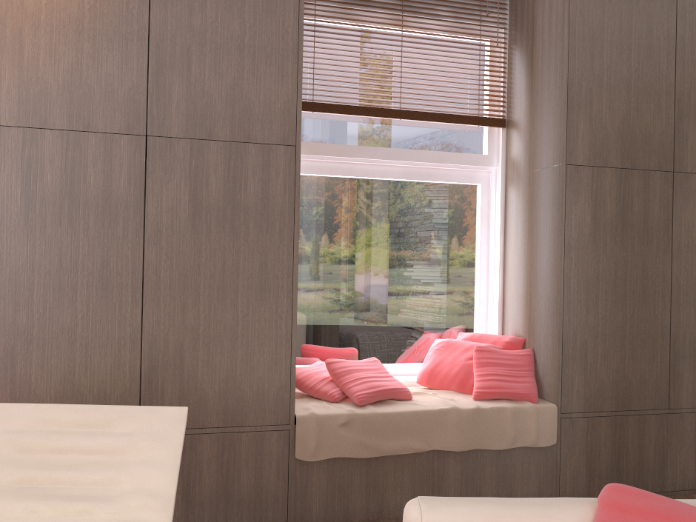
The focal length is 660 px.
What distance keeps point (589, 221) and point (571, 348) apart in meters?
0.69

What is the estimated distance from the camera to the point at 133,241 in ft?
9.54

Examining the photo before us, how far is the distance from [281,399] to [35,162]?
152 cm

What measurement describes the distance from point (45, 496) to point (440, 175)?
2829 millimetres

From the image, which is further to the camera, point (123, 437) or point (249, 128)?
point (249, 128)

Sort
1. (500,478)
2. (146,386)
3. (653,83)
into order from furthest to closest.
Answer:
(653,83)
(500,478)
(146,386)

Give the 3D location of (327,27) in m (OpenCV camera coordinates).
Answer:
(-0.12, -1.33, 3.73)

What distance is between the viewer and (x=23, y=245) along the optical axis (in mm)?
2786

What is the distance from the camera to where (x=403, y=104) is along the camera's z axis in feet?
13.0

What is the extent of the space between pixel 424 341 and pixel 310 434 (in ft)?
3.92

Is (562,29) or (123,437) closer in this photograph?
(123,437)

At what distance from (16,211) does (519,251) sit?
8.75 ft

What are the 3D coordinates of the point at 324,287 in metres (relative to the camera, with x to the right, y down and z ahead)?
(-0.14, 0.16, 3.88)

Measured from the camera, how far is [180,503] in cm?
296

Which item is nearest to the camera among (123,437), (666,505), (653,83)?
(666,505)

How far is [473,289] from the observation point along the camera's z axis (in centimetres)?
414

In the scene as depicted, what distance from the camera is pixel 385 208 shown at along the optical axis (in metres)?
3.98

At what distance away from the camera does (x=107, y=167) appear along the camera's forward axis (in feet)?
9.44

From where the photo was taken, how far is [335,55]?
3.84m

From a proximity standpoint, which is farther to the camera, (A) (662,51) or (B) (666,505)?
(A) (662,51)

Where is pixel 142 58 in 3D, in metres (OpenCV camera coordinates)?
(-0.92, -0.90, 2.92)

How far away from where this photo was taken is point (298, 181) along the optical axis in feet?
10.2

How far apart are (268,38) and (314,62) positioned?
0.68m
